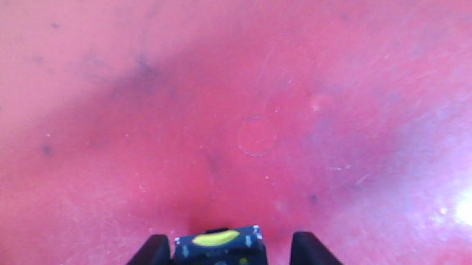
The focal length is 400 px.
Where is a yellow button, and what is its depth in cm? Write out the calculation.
Location: (219, 239)
Endpoints: (194, 243), (238, 235)
Apparent size = sqrt((238 - 194)**2 + (243 - 235)**2) = 45 px
Actual size ~ 1.4 cm
Depth = focal length * actual size / apparent size = 400 * 1.4 / 45 = 12.4 cm
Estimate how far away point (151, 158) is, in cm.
16.5
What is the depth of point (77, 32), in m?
0.163
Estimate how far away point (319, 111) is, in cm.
16.9
